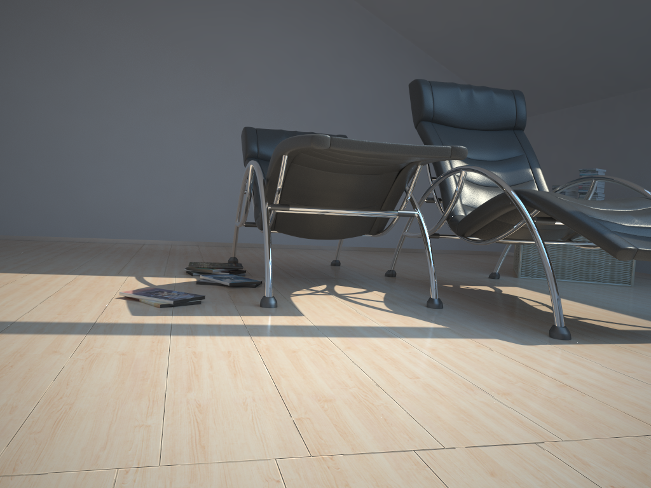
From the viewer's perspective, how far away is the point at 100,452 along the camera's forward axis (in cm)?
94

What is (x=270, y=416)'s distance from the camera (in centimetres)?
114

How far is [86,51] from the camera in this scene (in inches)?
201

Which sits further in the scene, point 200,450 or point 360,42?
point 360,42

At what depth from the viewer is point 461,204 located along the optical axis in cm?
304

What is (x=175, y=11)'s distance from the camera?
5268mm

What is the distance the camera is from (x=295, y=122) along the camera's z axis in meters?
5.63

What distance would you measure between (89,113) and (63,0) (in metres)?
1.00

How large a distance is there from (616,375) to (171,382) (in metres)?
1.20

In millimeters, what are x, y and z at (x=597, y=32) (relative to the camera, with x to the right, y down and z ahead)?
(2013, -1571, 4176)

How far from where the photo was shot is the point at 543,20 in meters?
4.38

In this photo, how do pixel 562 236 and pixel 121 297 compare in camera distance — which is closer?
pixel 121 297

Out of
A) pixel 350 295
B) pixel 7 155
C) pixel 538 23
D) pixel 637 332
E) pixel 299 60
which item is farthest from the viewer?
pixel 299 60

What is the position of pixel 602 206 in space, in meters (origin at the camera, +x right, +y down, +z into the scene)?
(1.15, -0.15, 2.34)

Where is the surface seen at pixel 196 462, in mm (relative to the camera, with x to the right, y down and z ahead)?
(-210, 358, 921)

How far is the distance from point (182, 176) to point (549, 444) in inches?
189

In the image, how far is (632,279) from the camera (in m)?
3.78

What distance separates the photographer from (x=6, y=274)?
9.56 ft

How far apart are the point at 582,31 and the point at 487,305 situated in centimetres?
271

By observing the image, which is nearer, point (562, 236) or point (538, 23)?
point (562, 236)

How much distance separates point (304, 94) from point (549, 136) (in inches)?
98.0

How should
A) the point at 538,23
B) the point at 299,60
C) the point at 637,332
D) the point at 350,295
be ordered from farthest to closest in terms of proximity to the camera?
the point at 299,60
the point at 538,23
the point at 350,295
the point at 637,332

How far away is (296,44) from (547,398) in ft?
16.1
